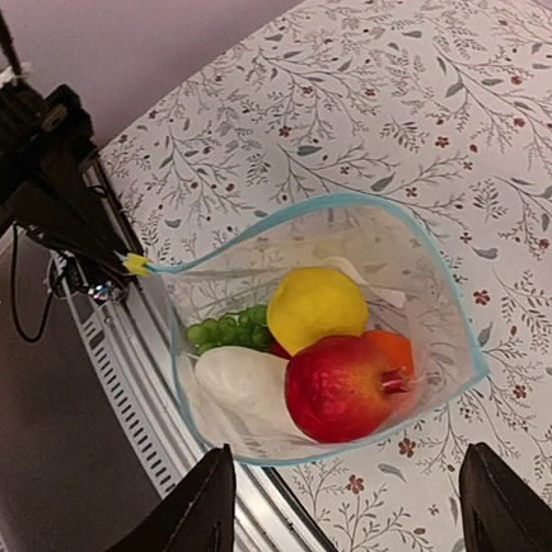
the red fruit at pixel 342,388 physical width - 3 inches.
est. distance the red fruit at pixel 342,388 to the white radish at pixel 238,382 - 4 inches.
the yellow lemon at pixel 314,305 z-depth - 12 inches.
